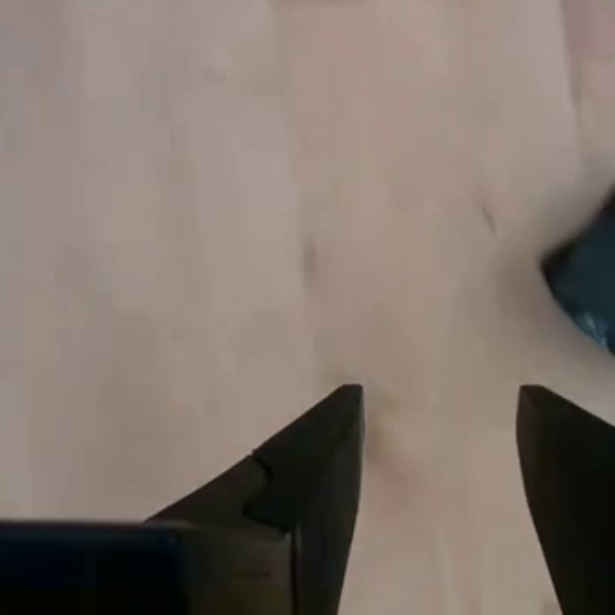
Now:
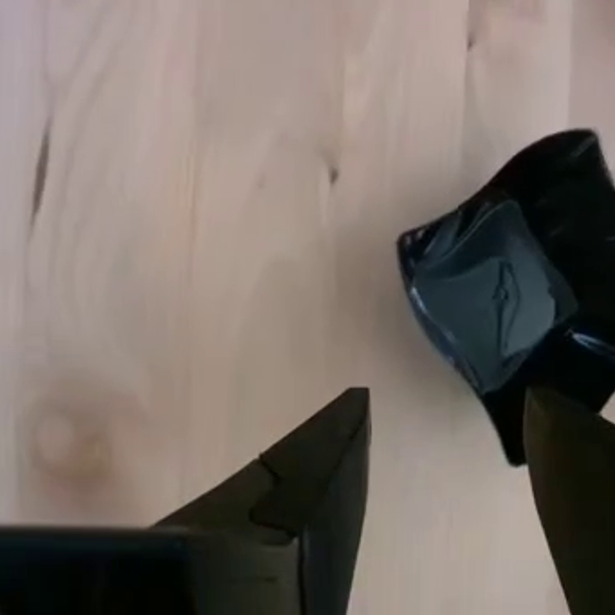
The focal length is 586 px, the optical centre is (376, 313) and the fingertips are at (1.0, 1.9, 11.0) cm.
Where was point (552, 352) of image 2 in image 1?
out of view
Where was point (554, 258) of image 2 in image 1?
out of view
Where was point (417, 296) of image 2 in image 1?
[562, 297]
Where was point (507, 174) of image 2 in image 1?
out of view
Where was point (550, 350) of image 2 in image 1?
out of view
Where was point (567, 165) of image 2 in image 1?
out of view
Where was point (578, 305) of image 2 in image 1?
out of view
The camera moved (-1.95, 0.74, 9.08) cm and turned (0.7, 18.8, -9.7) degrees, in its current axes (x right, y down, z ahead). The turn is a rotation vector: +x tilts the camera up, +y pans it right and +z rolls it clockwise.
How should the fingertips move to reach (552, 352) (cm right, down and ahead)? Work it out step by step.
In image 1: out of view, so can't triangulate
Depth ≈ 19.7 cm
Right of the camera = (x - centre x) · depth / focal length = (552 - 376) · 19.7 / 586 = 5.9 cm
Down from the camera = (y - centre y) · depth / focal length = (352 - 313) · 19.7 / 586 = 1.3 cm
Offset = (right, down, depth) - fingertips = (5.9, 1.3, 19.7) - (1.0, 1.9, 11.0) = (4.9, -0.6, 8.7) cm
Between the fingers? no
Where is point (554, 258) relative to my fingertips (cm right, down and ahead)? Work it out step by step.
In image 1: out of view, so can't triangulate
Depth ≈ 19.9 cm
Right of the camera = (x - centre x) · depth / focal length = (554 - 376) · 19.9 / 586 = 6.0 cm
Down from the camera = (y - centre y) · depth / focal length = (258 - 313) · 19.9 / 586 = -1.9 cm
Offset = (right, down, depth) - fingertips = (6.0, -1.9, 19.9) - (1.0, 1.9, 11.0) = (5.0, -3.8, 8.9) cm
Between the fingers? no
